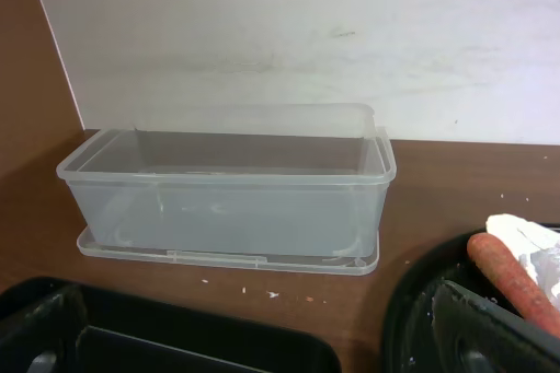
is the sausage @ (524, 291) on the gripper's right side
Yes

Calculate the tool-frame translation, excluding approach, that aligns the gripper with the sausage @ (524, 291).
208 millimeters right, then 132 millimeters down

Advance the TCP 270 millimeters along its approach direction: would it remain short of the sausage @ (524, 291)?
No

